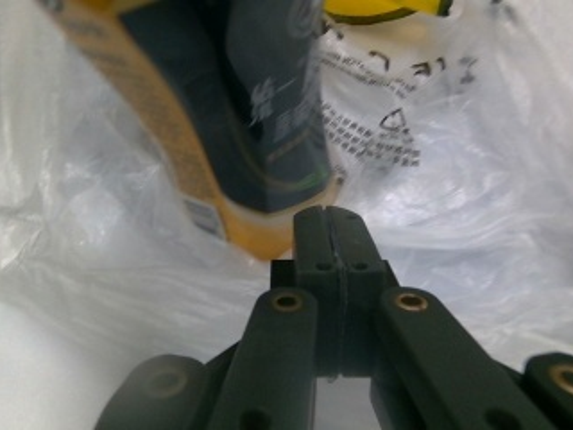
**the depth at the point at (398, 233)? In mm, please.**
151

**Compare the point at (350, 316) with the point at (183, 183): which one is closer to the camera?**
point at (350, 316)

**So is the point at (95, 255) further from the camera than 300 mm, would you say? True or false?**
false

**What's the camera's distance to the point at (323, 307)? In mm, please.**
79

